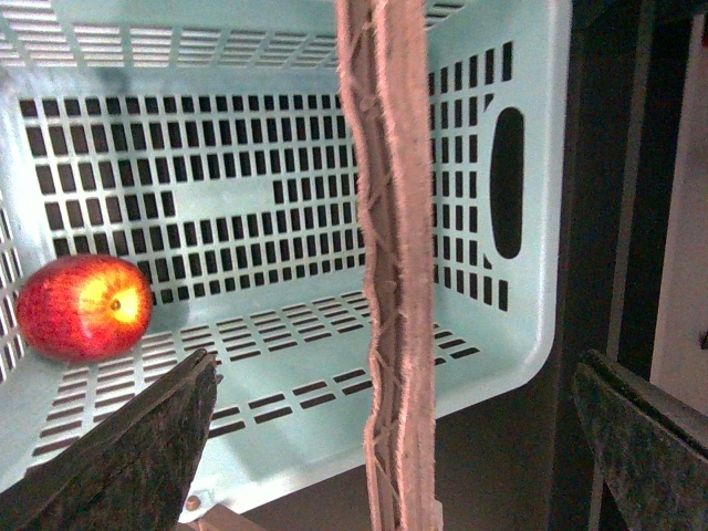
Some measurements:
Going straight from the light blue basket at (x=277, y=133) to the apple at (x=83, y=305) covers 21 centimetres.
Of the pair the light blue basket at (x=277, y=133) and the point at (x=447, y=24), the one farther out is the light blue basket at (x=277, y=133).
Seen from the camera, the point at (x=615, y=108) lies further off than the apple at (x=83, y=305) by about 25 centimetres.
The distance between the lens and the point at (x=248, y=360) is 33 centimetres.
